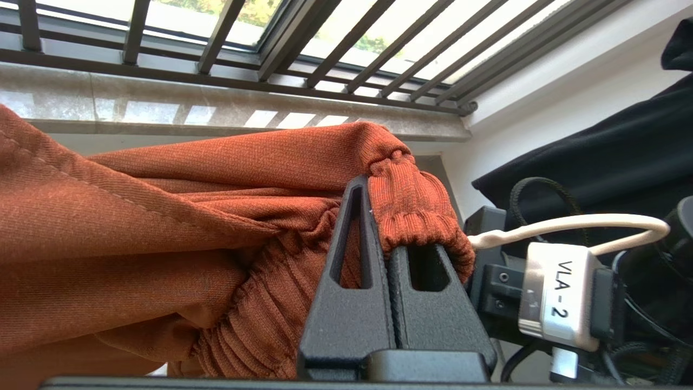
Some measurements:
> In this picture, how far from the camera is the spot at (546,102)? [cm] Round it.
Around 125 centimetres.
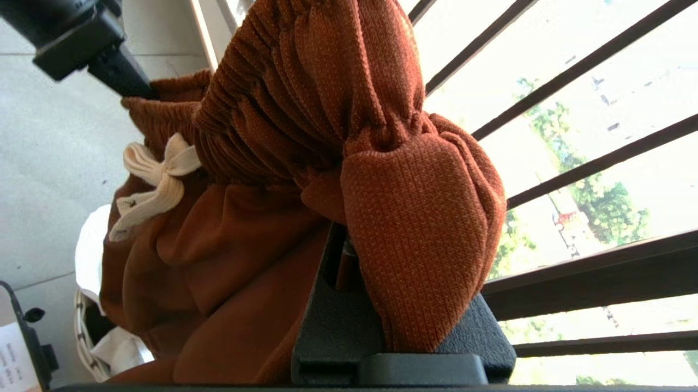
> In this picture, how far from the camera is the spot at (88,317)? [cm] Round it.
Around 54 centimetres.
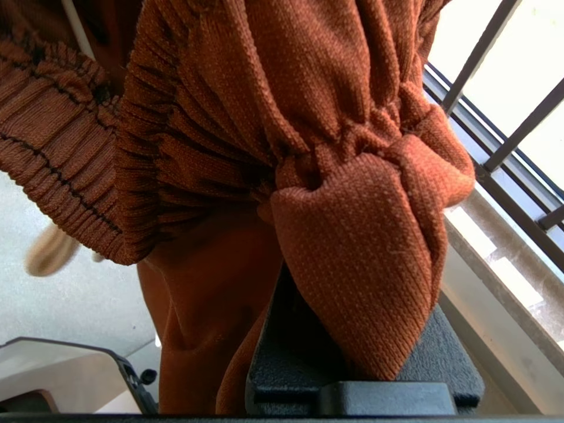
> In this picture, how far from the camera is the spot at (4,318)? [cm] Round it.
Around 88 centimetres.
